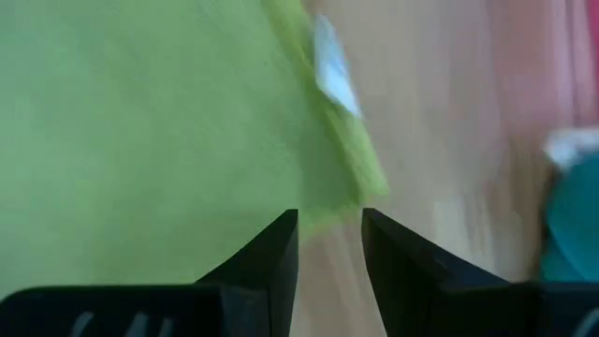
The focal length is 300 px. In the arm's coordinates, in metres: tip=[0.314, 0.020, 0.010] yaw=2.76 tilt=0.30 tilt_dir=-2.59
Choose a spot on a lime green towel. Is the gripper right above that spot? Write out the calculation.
Lime green towel: at (175, 134)
Where the gripper would land: (315, 207)
Offset right in the picture ≈ -0.055 m
Offset up in the picture ≈ 0.031 m
Picture right, in the arm's axes = (cos(yaw), sin(yaw)) = (cos(2.76), sin(2.76)) = (-0.928, 0.372)
Picture up, in the arm's axes = (-sin(yaw), cos(yaw)) = (-0.372, -0.928)
Move = offset right * picture right + offset up * picture up = -0.055 * (-0.928, 0.372) + 0.031 * (-0.372, -0.928) = (0.040, -0.049) m
Goal = tip + move = (0.314, 0.020) + (0.040, -0.049) = (0.354, -0.029) m
Length of the move = sqrt(0.040^2 + (-0.049)^2) = 0.063 m
Lined up (within 0.02 m)? 0.063 >= 0.02, so no
